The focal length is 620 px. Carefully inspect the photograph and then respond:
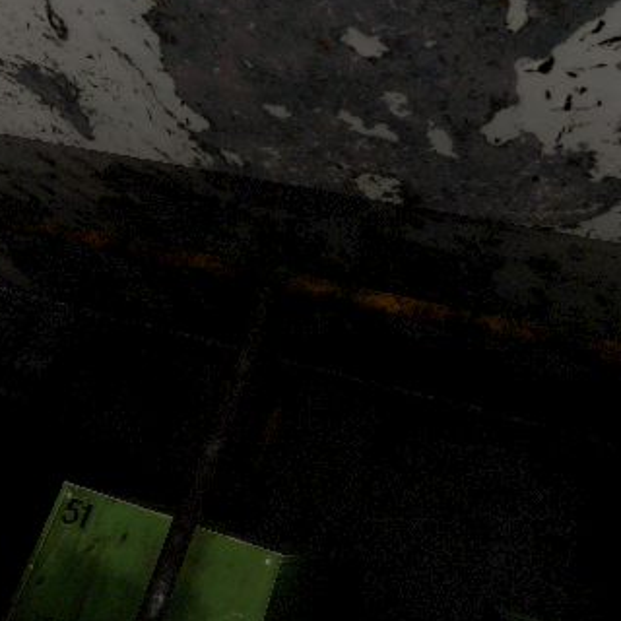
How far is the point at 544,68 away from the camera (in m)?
4.62

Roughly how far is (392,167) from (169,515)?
13.2 feet

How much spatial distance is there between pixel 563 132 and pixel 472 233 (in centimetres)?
225

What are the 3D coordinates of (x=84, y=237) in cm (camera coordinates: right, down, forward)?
(-146, -50, 412)

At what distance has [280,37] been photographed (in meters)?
5.25

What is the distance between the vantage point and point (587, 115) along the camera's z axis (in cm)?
494

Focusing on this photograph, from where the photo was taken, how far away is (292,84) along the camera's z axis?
5794 mm

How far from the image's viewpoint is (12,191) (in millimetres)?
10977

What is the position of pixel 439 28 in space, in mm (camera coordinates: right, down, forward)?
(1010, -2202, 4579)

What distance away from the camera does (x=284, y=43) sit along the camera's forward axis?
530 centimetres

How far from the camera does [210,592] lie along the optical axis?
507 cm

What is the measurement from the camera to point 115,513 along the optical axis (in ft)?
17.9

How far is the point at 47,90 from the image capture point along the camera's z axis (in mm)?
7352

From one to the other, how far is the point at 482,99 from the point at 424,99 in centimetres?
53

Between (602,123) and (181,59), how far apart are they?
3.96 metres

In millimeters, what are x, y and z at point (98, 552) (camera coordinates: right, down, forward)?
(-1702, 1925, 5356)
